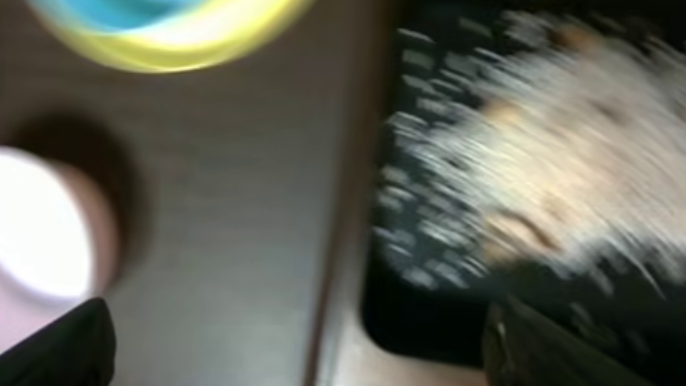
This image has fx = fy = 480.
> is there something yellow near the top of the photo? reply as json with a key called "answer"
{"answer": "yes"}
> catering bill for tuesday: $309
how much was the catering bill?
$309
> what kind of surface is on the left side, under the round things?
it's a flat, dark greyish-brown surface, like a tabletop.
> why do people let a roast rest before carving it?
resting lets the juices settle back into the meat so it stays moist.
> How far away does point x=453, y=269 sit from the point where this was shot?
Point x=453, y=269 is at a depth of 27.5cm.
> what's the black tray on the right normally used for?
it's normally used for holding or carrying things, like food.
